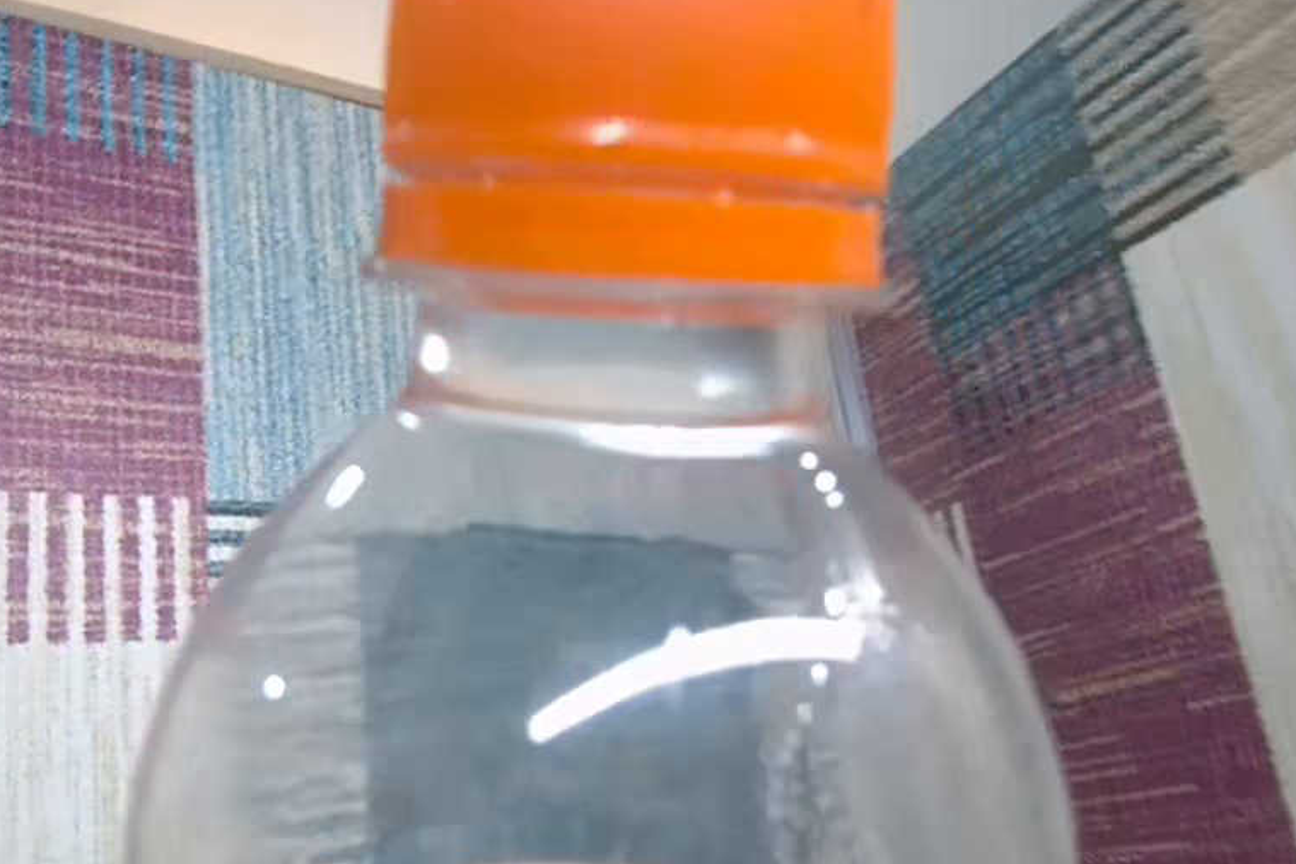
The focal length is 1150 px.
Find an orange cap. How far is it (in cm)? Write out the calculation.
Position in the image: (639, 57)
Opposite edges: (387, 71), (892, 96)
Span in pixels = √((892 - 387)² + (96 - 71)²) = 506 px
Actual span ≈ 3.3 cm
Distance from the camera = focal length × actual span / span in pixels = 1150 × 3.3 / 506 = 7.5 cm
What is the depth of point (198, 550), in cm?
51.6
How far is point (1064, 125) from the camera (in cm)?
63.9
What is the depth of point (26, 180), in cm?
51.4
